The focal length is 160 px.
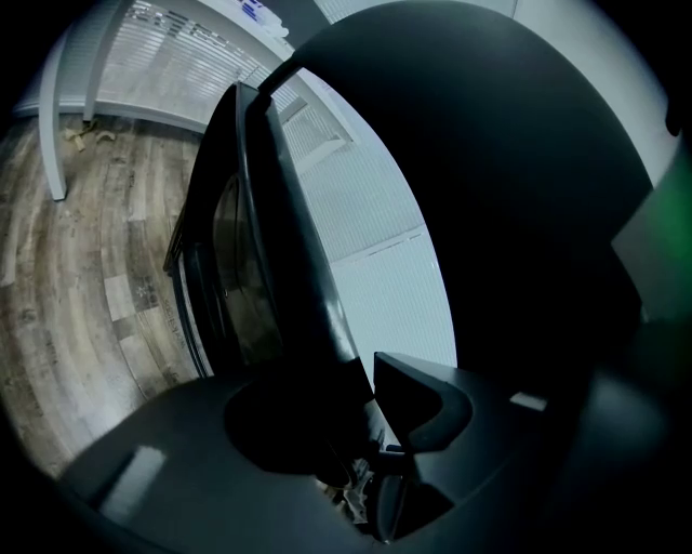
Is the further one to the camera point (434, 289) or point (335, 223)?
point (335, 223)

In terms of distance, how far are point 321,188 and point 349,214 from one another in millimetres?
258

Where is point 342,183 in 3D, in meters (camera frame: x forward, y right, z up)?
(0.882, -0.006, 0.537)

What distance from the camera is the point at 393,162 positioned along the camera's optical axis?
749 millimetres

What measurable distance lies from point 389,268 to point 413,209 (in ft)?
1.108

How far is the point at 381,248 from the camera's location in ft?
2.864

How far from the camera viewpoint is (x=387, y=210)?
2.682ft

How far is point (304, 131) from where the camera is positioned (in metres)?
0.915

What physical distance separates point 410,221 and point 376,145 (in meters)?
0.470

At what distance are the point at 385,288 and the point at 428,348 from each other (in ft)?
1.510

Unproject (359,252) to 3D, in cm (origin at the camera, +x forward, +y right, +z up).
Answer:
(92.7, 9.2, 13.0)

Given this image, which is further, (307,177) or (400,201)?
(307,177)

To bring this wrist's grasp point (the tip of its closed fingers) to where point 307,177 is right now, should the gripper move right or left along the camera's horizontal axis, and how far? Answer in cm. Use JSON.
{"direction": "left", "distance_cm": 24.0}

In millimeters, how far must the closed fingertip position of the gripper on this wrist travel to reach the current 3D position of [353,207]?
895

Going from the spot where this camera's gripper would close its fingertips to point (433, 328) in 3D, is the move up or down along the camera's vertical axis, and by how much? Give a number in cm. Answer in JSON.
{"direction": "down", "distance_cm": 24.9}

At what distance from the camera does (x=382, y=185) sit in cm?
79.9

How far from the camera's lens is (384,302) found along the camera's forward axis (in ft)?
3.035

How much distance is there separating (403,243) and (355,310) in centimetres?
49.0

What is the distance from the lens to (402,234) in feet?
2.666

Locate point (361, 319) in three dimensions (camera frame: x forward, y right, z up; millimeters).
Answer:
(1007, 115, -280)

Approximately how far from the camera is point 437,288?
0.794 meters

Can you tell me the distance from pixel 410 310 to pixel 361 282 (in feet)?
1.049

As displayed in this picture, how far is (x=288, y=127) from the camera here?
0.947 metres

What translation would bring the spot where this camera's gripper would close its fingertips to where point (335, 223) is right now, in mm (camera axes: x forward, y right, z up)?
(839, -53, 363)
